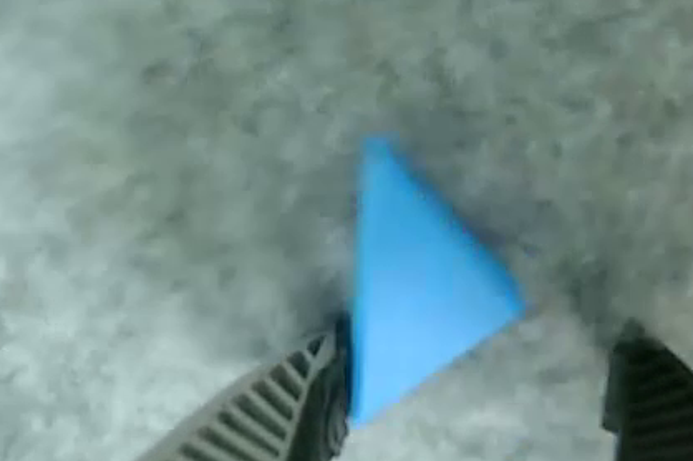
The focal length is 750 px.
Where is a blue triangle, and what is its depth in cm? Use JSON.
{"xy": [435, 292], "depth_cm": 11.3}
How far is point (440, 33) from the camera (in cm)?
10.3
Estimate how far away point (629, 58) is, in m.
0.11
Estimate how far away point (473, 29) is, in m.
0.10
